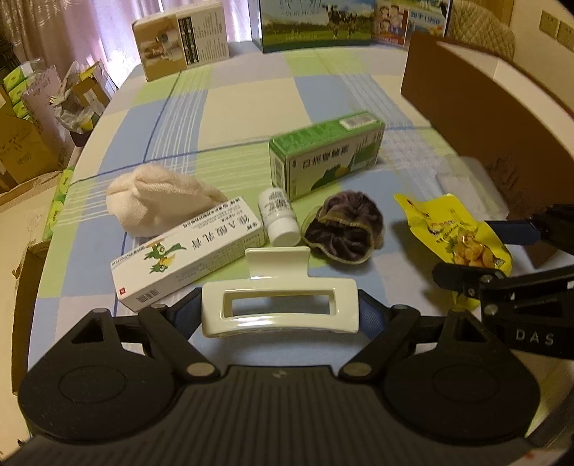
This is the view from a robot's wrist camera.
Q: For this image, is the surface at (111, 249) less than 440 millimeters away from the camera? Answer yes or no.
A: Yes.
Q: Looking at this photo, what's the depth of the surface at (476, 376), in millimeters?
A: Looks like 46 millimeters.
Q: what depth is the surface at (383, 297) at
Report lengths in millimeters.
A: Roughly 190 millimeters.
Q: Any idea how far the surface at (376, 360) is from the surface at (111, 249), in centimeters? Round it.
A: 25 centimeters or so.
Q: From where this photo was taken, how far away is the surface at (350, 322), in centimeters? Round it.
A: Estimated at 13 centimeters.
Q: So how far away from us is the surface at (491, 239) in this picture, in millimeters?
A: About 155 millimeters from the camera.
